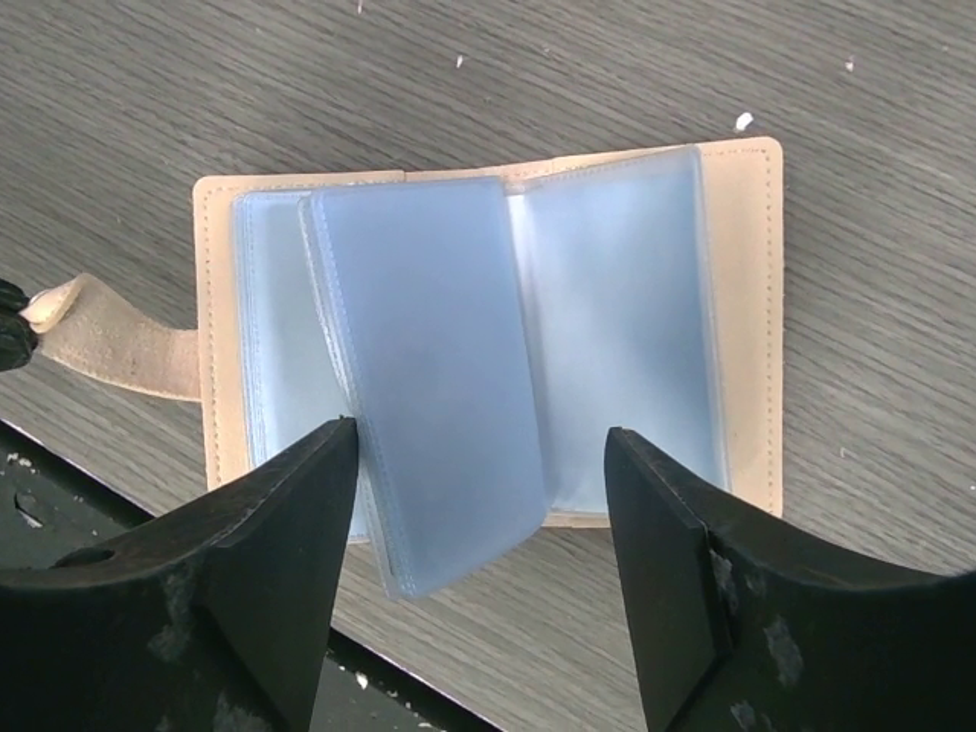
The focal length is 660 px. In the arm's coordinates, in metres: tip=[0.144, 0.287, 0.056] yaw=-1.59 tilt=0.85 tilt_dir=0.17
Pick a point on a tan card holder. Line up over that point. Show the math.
Tan card holder: at (751, 305)
Spot straight below the gripper: (494, 430)
Error right in the image ≈ 0.065 m
Error up in the image ≈ 0.032 m
Image right, in the arm's axes = (cos(yaw), sin(yaw)) = (cos(-1.59), sin(-1.59)) = (-0.019, -1.000)
Image up, in the arm's axes = (-sin(yaw), cos(yaw)) = (1.000, -0.019)
Move = error right × image right + error up × image up = 0.065 × (-0.019, -1.000) + 0.032 × (1.000, -0.019) = (0.031, -0.066) m
Goal = tip + move = (0.144, 0.287) + (0.031, -0.066) = (0.175, 0.221) m
Distance to move = √(0.031² + (-0.066)²) = 0.073 m
Lined up to begin with (within 0.02 m)? 0.073 ≥ 0.02, so no
